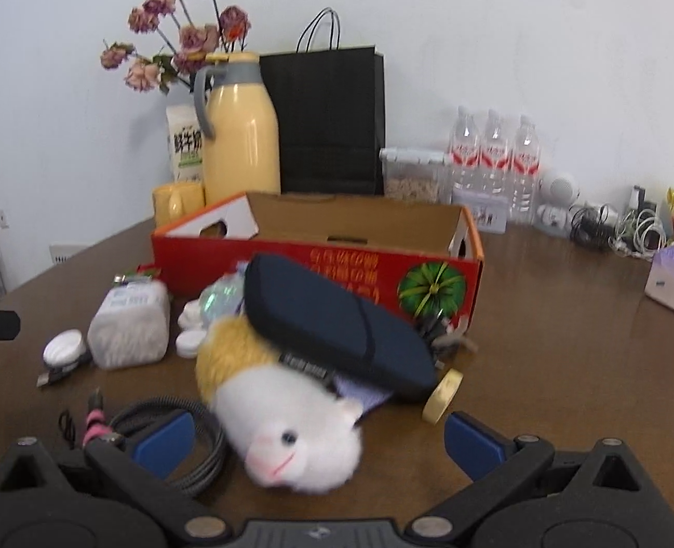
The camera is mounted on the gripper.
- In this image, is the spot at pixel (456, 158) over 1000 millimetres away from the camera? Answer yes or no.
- no
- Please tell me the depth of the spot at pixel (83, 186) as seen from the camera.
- 1044 millimetres
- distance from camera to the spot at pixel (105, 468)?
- 63 millimetres
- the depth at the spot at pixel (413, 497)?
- 177 millimetres
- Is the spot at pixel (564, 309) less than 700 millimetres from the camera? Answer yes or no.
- yes
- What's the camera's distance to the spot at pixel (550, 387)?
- 260 millimetres
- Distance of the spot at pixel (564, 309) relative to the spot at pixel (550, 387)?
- 161 millimetres
